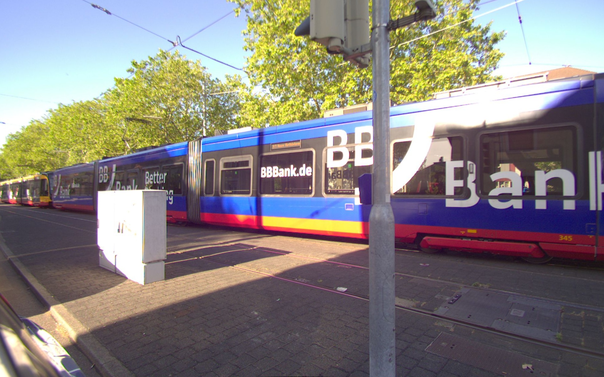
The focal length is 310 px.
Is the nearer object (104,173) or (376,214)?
(376,214)

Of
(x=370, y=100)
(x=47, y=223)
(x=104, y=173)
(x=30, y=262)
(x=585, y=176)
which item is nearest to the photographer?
(x=370, y=100)

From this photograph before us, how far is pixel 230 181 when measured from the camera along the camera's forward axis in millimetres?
10189

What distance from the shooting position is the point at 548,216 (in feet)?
17.7

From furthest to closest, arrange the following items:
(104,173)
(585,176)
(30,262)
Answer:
(104,173) > (30,262) > (585,176)

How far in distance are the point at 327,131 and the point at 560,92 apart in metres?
4.62

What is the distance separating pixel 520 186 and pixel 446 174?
4.16ft

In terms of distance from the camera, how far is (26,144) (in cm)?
6181

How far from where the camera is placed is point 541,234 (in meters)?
5.45

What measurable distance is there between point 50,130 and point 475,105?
66.6 m

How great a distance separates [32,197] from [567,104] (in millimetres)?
40943

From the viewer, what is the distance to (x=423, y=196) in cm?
663

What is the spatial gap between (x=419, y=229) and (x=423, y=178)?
3.50 ft

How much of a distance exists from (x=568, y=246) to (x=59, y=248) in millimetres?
10997

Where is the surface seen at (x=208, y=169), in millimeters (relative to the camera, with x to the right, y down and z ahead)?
(-3104, -616, 10902)

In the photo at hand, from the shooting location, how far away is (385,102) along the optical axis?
1.86m

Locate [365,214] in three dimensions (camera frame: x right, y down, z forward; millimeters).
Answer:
(1595, 610, 7402)

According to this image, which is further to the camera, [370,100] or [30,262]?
[30,262]

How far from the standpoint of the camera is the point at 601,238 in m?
5.00

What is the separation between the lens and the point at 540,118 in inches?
215

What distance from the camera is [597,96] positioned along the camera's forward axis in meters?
5.06

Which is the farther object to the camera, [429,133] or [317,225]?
[317,225]

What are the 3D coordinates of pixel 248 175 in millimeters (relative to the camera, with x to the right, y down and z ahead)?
(-1699, -418, 10965)
